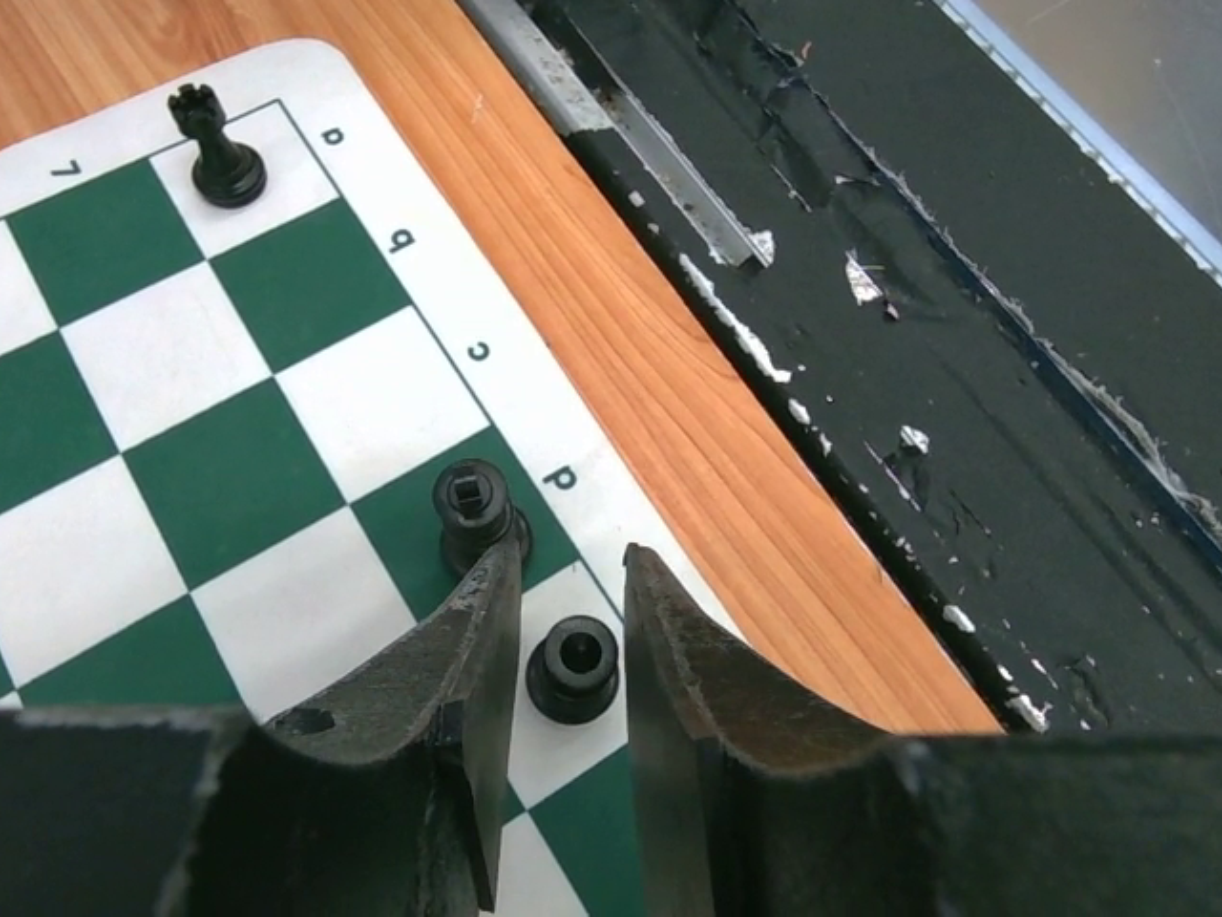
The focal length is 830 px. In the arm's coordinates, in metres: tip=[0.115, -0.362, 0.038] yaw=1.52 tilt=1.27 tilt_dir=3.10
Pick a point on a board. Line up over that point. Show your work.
Board: at (125, 396)
Spot straight below the gripper: (575, 598)
Error right in the picture ≈ -0.102 m
Error up in the picture ≈ 0.044 m
Picture right, in the arm's axes = (cos(yaw), sin(yaw)) = (cos(1.52), sin(1.52)) = (0.051, 0.999)
Picture up, in the arm's axes = (-sin(yaw), cos(yaw)) = (-0.999, 0.051)
Move = error right · picture right + error up · picture up = -0.102 · (0.051, 0.999) + 0.044 · (-0.999, 0.051) = (-0.049, -0.100) m
Target = tip + move = (0.115, -0.362) + (-0.049, -0.100) = (0.066, -0.462) m
Distance to move = √((-0.049)² + (-0.100)²) = 0.111 m
Lined up already (within 0.02 m)? 0.111 ≥ 0.02, so no
